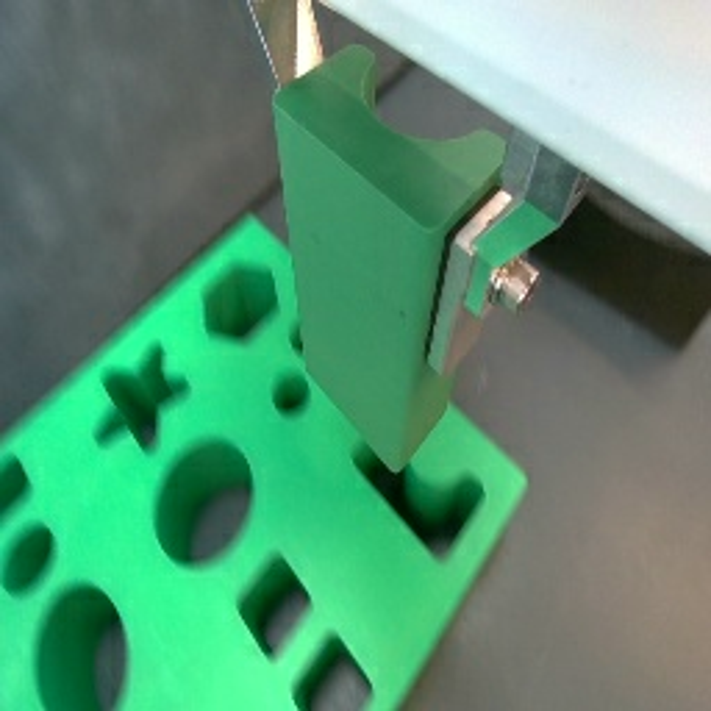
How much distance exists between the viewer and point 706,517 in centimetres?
25.2

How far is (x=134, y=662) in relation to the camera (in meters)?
0.196

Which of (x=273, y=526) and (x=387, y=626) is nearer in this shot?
(x=387, y=626)

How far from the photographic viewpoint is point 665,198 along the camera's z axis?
0.209 ft

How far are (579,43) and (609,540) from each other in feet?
0.819

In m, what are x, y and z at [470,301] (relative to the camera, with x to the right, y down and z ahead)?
(0.032, -0.011, 0.113)

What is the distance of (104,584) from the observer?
0.695 feet

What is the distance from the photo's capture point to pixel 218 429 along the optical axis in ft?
0.805

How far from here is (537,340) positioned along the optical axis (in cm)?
31.5

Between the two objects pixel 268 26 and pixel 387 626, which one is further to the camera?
pixel 387 626

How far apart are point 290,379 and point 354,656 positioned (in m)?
0.119

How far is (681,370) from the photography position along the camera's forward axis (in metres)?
0.295

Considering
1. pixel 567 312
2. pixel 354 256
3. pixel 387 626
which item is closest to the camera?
pixel 354 256

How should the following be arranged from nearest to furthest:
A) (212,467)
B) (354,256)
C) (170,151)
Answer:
(354,256) < (212,467) < (170,151)

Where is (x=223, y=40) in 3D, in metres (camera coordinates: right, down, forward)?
(-0.108, -0.208, 0.375)

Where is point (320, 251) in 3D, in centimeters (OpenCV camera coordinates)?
(-0.9, -2.7, 14.6)

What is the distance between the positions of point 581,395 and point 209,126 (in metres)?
0.334

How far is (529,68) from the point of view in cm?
6.8

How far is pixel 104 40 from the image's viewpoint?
0.330 metres

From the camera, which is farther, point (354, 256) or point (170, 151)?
point (170, 151)

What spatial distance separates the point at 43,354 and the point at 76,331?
0.024m

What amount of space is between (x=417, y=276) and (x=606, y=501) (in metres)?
0.217

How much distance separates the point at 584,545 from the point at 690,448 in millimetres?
89
